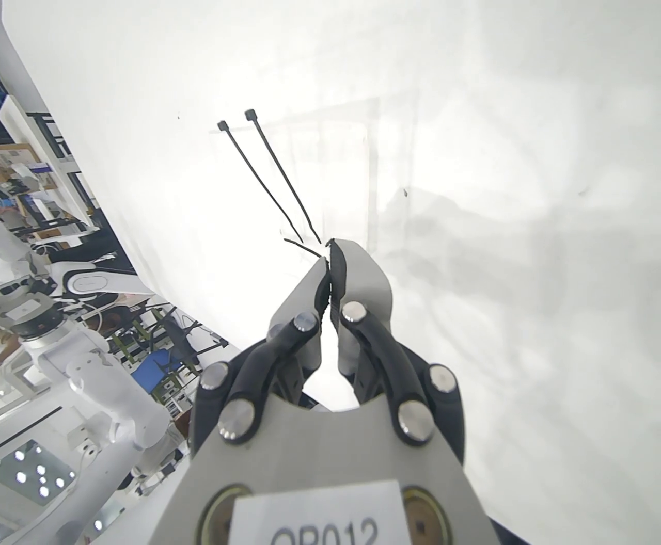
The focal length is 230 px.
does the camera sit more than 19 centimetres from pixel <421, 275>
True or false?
false
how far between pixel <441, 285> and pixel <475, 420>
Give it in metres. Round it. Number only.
0.11
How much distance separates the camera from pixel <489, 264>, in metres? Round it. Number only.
0.12
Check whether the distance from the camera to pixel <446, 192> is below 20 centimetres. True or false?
true
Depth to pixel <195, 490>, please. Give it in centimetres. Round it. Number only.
5
